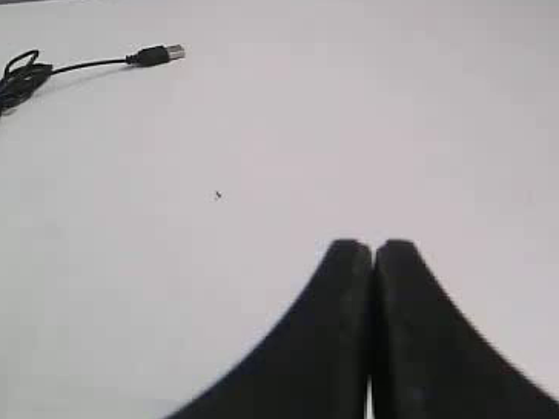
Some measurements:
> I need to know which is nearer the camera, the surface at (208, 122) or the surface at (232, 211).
surface at (232, 211)
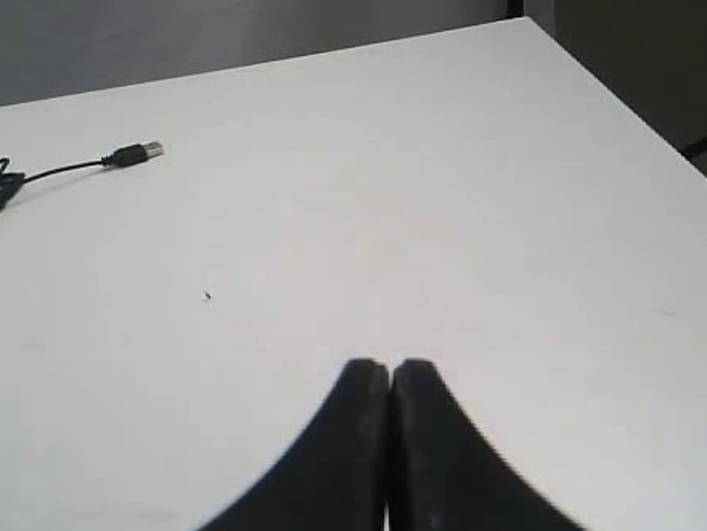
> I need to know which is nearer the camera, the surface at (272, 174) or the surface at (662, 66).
surface at (272, 174)
